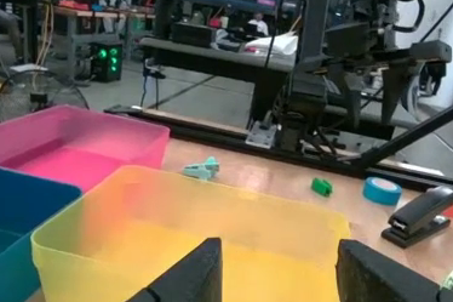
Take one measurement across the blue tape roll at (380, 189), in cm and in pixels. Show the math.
Physical size ≈ 6.0 cm
Opposite edges: (364, 187), (400, 196)
Size in pixels = √((400 - 364)² + (196 - 187)²) = 37 px
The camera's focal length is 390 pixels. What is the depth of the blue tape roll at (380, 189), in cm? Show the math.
Distance from the camera = focal length × physical size / size in pixels = 390 × 6.0 / 37 = 63.2 cm
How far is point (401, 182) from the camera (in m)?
0.74
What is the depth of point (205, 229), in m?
0.45
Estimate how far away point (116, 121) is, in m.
0.61
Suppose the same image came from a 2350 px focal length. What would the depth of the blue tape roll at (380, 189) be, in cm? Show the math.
Distance from the camera = focal length × physical size / size in pixels = 2350 × 6.0 / 37 = 381.1 cm
